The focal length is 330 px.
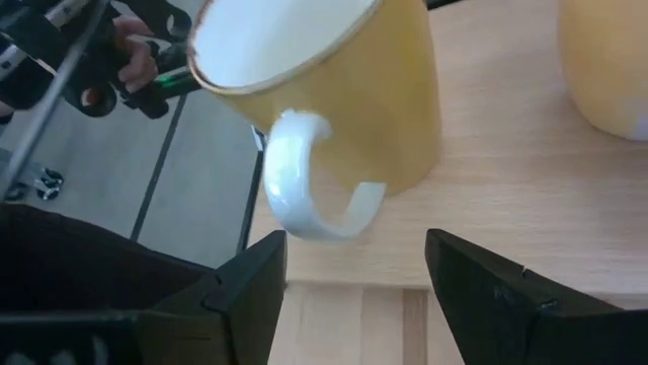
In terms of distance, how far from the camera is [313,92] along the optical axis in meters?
0.109

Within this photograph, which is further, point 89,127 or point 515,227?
point 89,127

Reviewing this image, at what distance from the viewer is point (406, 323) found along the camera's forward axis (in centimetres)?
20.3

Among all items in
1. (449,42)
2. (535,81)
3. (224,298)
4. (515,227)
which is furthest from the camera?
(449,42)

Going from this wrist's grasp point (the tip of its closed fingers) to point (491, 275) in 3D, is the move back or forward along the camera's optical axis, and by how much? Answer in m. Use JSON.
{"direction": "back", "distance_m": 0.038}

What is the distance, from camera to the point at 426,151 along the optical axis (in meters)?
0.168

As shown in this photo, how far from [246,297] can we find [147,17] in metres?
0.324

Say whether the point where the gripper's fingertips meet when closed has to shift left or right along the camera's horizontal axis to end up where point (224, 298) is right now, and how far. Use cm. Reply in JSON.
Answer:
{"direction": "left", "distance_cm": 3.0}

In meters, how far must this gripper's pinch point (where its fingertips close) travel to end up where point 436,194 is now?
0.090

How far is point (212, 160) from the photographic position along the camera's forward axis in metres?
1.711

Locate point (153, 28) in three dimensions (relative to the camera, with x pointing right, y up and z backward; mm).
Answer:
(-162, 146, -305)

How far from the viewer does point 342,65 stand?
0.340ft

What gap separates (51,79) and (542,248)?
359mm

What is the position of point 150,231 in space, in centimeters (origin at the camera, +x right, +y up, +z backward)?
(-92.1, -24.9, -171.5)

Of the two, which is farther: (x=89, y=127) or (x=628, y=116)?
(x=89, y=127)

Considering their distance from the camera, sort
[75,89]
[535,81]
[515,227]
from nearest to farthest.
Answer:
[515,227], [535,81], [75,89]

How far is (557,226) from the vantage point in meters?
0.149

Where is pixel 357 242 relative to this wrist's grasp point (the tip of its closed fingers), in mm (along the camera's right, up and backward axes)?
(8, -15, -81)

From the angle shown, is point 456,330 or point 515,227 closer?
point 456,330

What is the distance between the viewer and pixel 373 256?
7.21 inches

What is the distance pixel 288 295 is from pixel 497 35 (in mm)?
227

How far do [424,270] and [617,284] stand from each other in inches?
3.02

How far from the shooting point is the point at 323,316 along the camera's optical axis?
228 mm

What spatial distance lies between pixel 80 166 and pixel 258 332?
288.9 centimetres

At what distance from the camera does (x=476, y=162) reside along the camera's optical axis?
17.8cm

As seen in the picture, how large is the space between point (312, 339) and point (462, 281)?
0.171 meters

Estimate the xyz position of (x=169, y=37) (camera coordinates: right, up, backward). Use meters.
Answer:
(-0.152, 0.144, -0.318)
